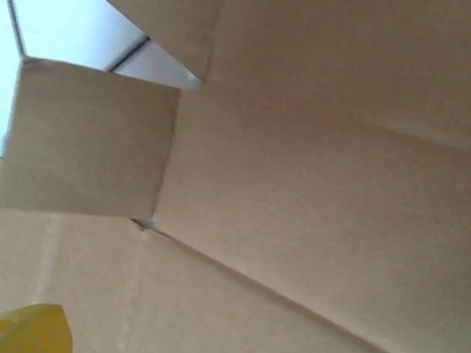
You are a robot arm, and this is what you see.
(1) In the gripper's frame, where vertically is the cardboard located at (413, 49) compared with the gripper's line of pointing? A rough figure will do.
Solution: The vertical component of the cardboard located at (413, 49)'s offset from the gripper axis, in the wrist image, is 2 inches up.
(2) Left or right of the gripper: the cardboard located at (413, 49)?
Solution: In this image, the cardboard located at (413, 49) sits on the gripper's right.
